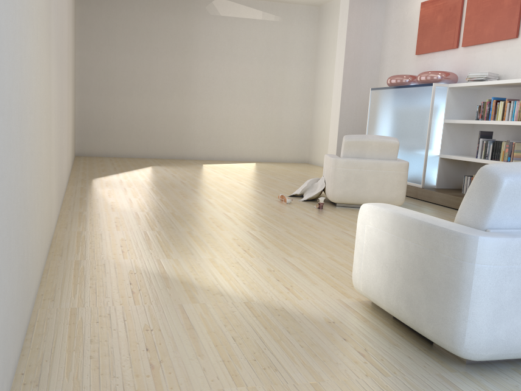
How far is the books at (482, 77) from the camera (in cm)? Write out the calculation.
Edge pixels: (466, 78), (499, 78)
Actual size: about 40.9 cm
Apparent size = 499 - 466 = 33 px
Focal length: about 540 px
Depth = focal length * actual size / apparent size = 540 * 40.9 / 33 = 669.3 cm
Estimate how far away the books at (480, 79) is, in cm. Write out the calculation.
Edge pixels: (466, 79), (498, 79)
Actual size: about 40.5 cm
Apparent size = 498 - 466 = 32 px
Depth = focal length * actual size / apparent size = 540 * 40.5 / 32 = 683.4 cm
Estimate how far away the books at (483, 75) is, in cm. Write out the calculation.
Edge pixels: (468, 74), (499, 75)
Actual size: about 39.2 cm
Apparent size = sqrt((499 - 468)^2 + (75 - 74)^2) = 31 px
Depth = focal length * actual size / apparent size = 540 * 39.2 / 31 = 682.8 cm
